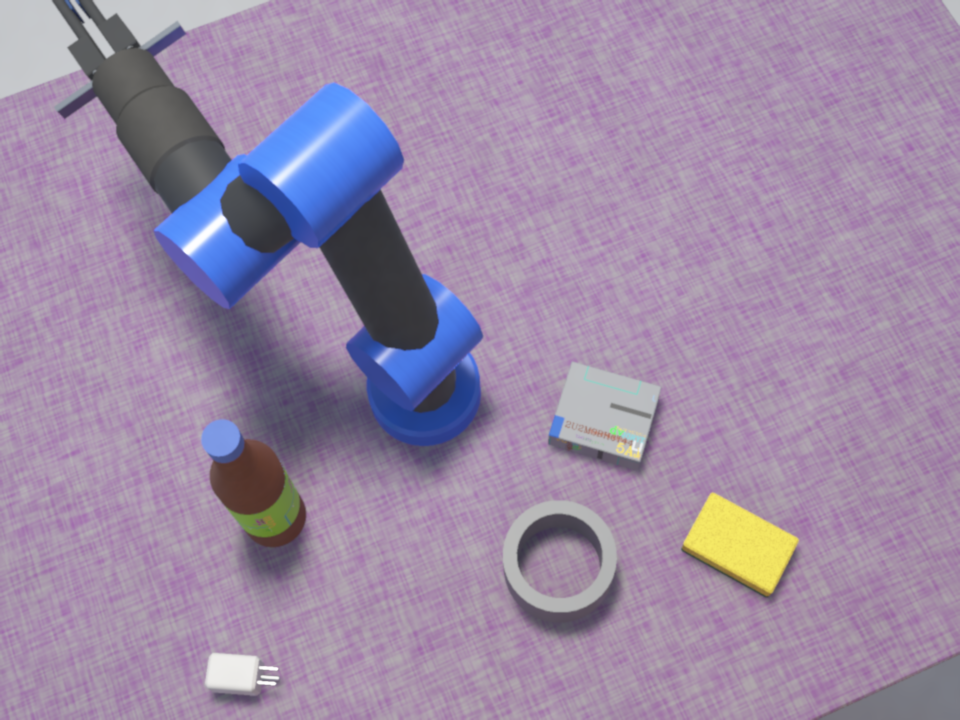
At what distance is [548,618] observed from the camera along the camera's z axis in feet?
3.779

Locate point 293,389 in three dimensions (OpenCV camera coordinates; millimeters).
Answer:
(-182, 29, 1257)

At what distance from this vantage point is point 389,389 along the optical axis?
1.125m

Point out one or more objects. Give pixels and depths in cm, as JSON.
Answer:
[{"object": "bottle", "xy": [253, 485], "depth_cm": 105.4}]

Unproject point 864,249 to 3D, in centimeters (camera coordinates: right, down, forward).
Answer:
(38.6, -11.1, 129.3)

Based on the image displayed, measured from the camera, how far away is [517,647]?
115.7cm

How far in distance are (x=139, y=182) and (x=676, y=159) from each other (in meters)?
0.561

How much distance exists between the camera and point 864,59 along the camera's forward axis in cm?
137.7

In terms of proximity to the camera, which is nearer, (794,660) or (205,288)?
(205,288)

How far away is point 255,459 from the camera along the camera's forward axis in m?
1.046

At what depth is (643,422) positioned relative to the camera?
3.942 feet

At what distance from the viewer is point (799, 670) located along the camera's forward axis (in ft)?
3.743

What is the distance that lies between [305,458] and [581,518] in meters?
0.274

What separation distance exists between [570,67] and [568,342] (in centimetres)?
32.1

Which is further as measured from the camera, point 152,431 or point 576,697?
point 152,431

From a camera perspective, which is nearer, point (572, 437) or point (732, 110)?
point (572, 437)

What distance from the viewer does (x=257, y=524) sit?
1.122m

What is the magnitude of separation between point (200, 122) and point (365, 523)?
40.4cm
